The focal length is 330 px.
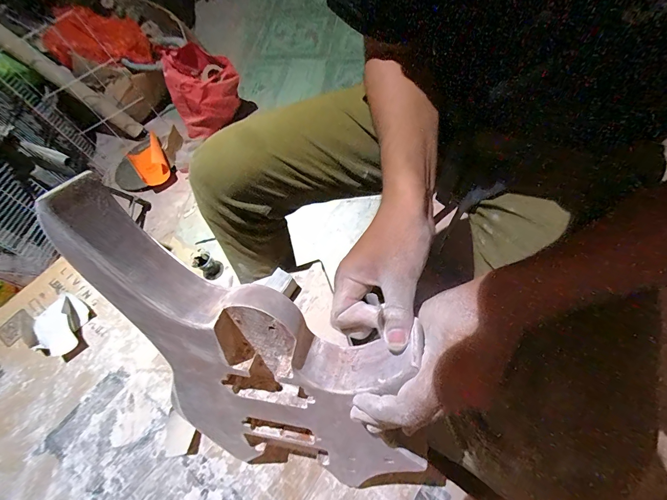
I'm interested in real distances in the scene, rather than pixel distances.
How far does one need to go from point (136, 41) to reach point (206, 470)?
1546mm

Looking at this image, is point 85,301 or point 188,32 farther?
point 188,32

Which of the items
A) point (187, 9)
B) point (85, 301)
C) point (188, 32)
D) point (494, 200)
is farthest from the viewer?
point (187, 9)

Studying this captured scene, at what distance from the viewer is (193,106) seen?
1.25 m

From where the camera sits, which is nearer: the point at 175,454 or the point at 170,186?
the point at 175,454

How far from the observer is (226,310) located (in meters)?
0.25

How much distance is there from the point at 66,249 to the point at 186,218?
1.03m

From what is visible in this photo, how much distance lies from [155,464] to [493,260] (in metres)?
0.52

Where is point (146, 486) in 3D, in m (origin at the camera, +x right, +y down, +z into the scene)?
(-0.256, 0.323, 0.445)

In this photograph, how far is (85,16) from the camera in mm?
1160

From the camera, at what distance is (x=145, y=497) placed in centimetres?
43.8

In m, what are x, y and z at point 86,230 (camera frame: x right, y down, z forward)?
(-0.159, -0.013, 0.209)

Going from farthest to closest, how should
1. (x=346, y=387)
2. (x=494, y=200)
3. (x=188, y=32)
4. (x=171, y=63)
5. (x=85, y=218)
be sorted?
(x=188, y=32), (x=171, y=63), (x=494, y=200), (x=346, y=387), (x=85, y=218)

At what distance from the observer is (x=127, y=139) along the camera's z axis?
1.36 meters

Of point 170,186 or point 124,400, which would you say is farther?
point 170,186

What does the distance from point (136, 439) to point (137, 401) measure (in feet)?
0.17

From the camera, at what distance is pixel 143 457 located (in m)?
0.46

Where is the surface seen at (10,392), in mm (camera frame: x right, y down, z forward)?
(-510, 226, 515)

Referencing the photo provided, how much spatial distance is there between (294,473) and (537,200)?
0.46 metres

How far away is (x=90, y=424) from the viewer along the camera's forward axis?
487 millimetres

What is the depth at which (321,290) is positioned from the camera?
1.845ft

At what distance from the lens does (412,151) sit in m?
0.30

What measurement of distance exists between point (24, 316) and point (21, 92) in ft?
3.07
